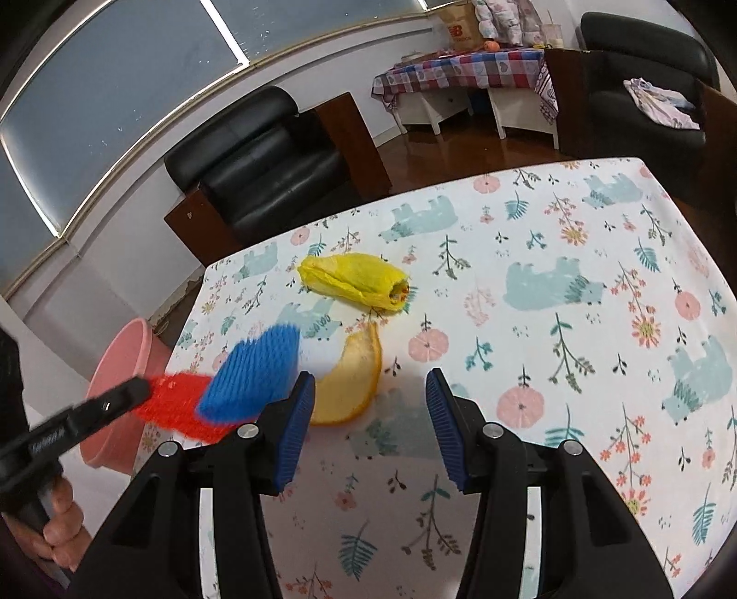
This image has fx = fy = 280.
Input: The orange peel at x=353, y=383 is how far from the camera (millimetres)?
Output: approx. 154 mm
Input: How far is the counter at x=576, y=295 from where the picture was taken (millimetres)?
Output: approx. 130 mm
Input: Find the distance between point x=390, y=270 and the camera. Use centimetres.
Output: approx. 17.0 cm
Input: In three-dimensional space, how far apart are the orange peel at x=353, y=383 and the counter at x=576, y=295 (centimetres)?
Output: approx. 13.8 cm
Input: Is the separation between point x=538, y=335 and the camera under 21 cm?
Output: yes
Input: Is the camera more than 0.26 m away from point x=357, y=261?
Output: no
